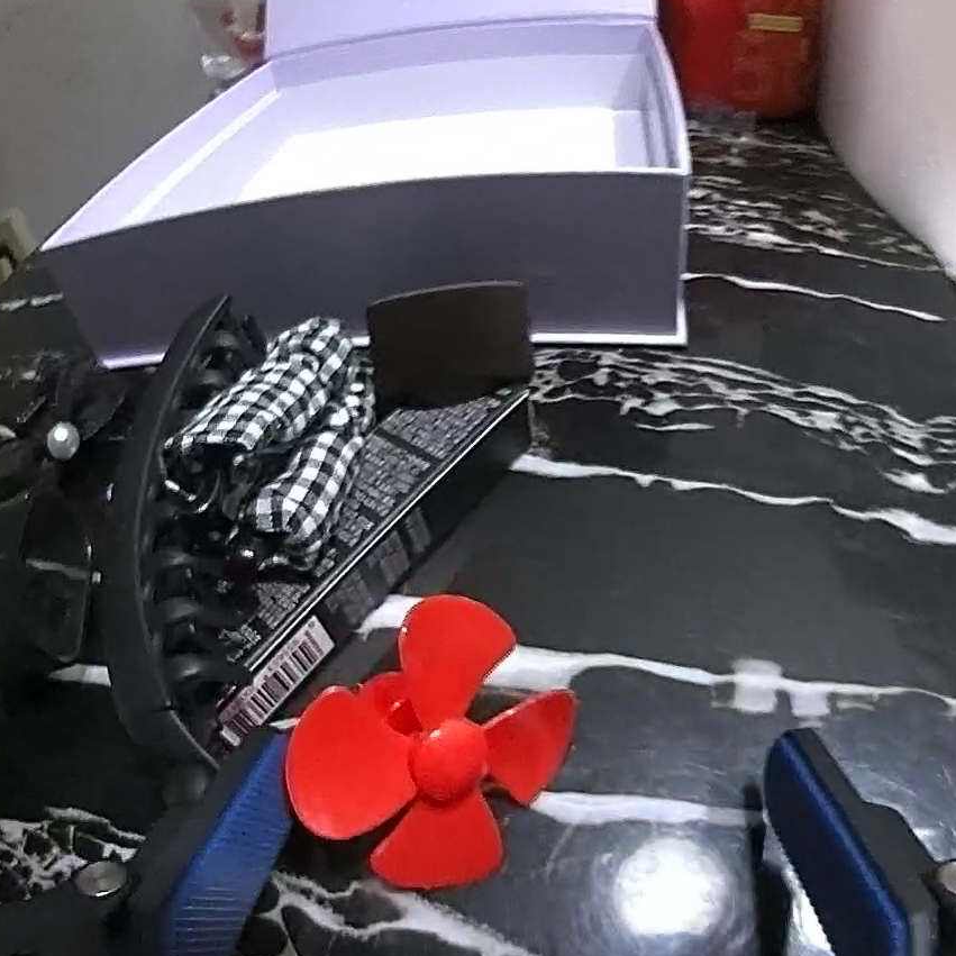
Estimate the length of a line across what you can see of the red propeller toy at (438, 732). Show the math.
Physical size ≈ 4.1 cm
Opposite edges: (377, 826), (508, 625)
Apparent size = √((508 − 377)² + (826 − 625)²) = 240 px
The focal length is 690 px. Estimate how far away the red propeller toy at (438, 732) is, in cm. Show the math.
Depth = focal length × physical size / apparent size = 690 × 4.1 / 240 = 11.8 cm
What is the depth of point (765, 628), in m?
0.15
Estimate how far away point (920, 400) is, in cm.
18.6
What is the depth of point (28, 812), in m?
0.13
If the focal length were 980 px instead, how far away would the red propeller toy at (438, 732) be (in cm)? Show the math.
Depth = focal length × physical size / apparent size = 980 × 4.1 / 240 = 16.7 cm
